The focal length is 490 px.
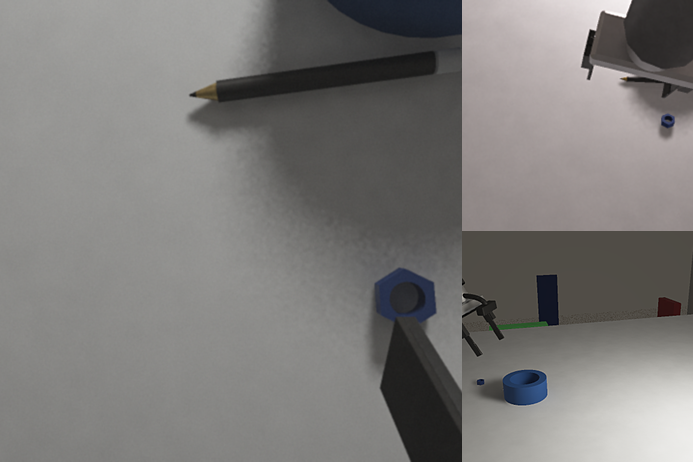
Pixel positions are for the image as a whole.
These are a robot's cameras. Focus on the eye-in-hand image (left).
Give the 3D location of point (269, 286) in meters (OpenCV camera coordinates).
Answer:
(0.015, 0.022, 0.196)

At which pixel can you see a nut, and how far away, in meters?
[423,291], 0.180 meters

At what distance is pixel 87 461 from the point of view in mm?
201

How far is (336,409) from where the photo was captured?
0.191m

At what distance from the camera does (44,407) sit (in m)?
0.205

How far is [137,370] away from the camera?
201 mm

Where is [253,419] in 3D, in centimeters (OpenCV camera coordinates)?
(0.9, 7.4, 19.4)

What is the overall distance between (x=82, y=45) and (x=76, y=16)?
0.53 inches

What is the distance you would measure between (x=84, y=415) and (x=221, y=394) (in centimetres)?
5.9

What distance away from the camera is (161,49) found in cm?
20.5

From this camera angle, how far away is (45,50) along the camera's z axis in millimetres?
211

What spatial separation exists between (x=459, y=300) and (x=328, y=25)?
0.118 m

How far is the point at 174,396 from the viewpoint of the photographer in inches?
7.81

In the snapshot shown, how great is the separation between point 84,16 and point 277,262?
0.134m

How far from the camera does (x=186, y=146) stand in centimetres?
20.2

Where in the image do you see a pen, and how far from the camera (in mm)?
(335, 75), 188 mm
